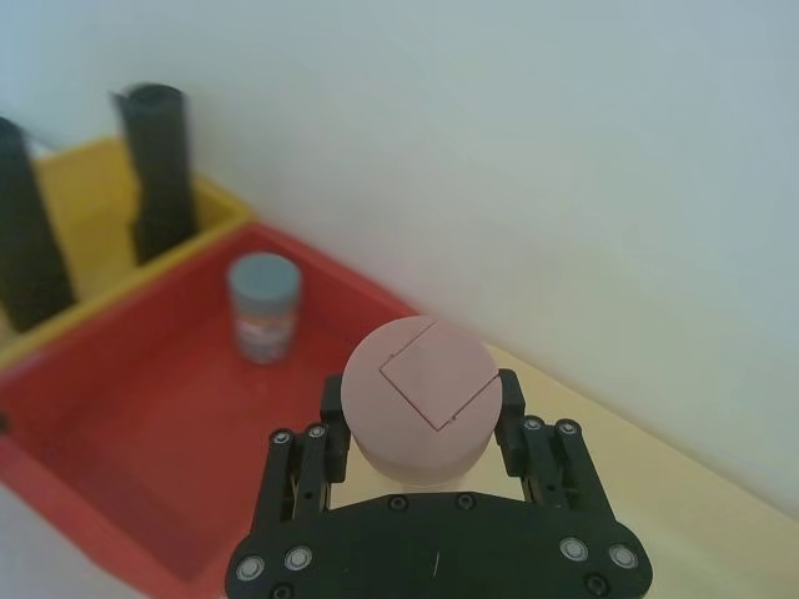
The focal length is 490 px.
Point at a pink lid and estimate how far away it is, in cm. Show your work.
Position in the image: (420, 387)
Edge pixels: (386, 473), (451, 326)
Apparent size = √((451 - 386)² + (473 - 326)²) = 161 px
Real size ≈ 5.1 cm
Depth = focal length · real size / apparent size = 490 · 5.1 / 161 = 15.5 cm
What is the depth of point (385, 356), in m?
0.160
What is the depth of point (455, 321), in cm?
38.5
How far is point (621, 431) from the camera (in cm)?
31.4
